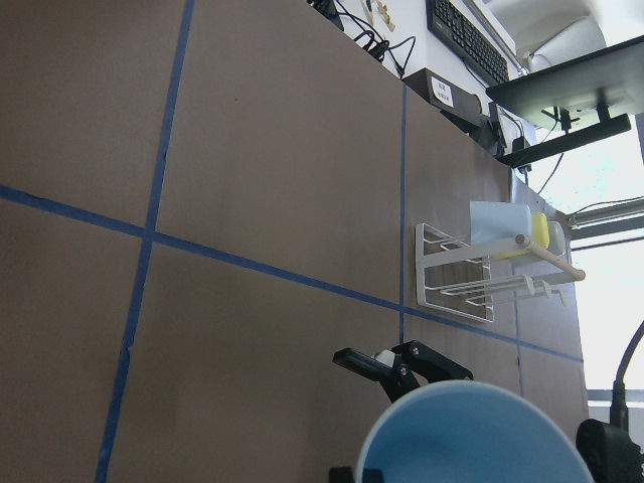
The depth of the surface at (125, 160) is 0.428m.
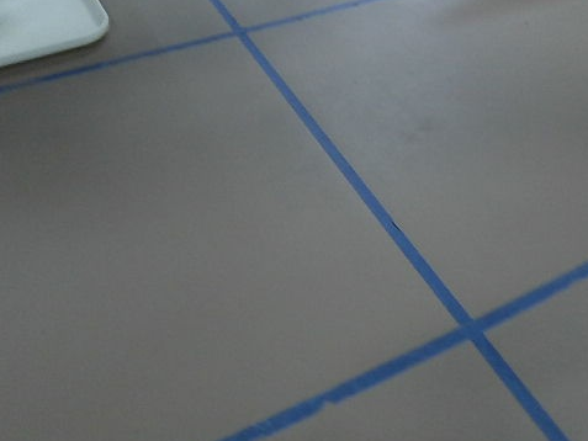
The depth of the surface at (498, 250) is 0.393m.
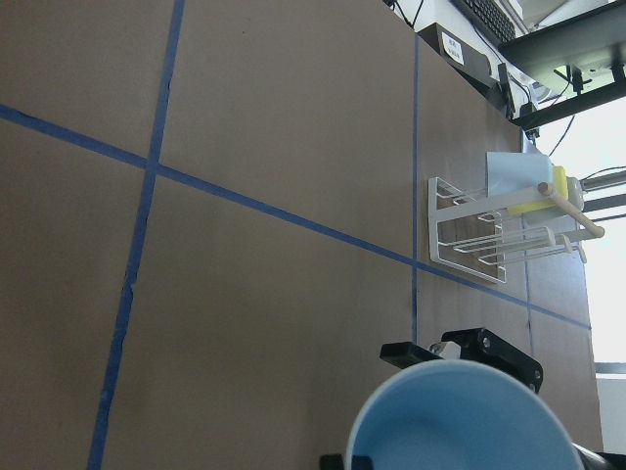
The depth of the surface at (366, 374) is 0.535m.
